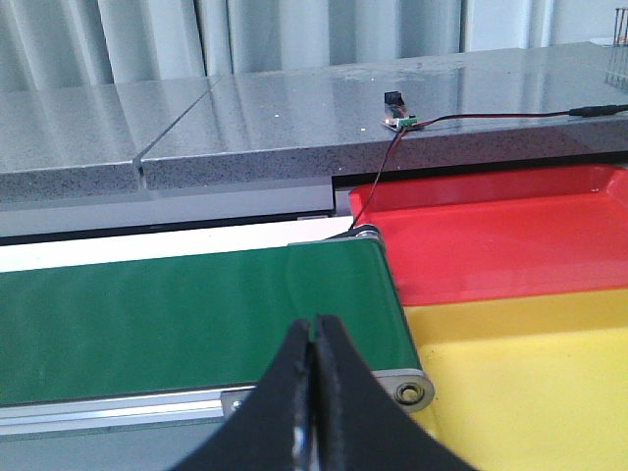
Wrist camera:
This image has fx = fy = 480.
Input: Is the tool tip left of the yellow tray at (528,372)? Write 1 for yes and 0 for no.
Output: 1
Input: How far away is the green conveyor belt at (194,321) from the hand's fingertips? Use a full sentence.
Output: The green conveyor belt at (194,321) lies roughly 22.0 cm from the fingertips.
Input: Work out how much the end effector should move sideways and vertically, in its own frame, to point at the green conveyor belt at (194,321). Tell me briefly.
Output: You'd move 8.1 cm left and 10.1 cm down.
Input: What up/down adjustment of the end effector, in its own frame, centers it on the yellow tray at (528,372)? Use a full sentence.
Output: Viewed through the wrist-mounted camera, the yellow tray at (528,372) is displaced vertically from the gripper's boresight by 14.5 cm down.
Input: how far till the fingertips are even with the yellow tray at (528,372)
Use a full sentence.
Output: Along the gripper's pointing direction, the yellow tray at (528,372) lies ahead of the fingertips by 18.6 cm.
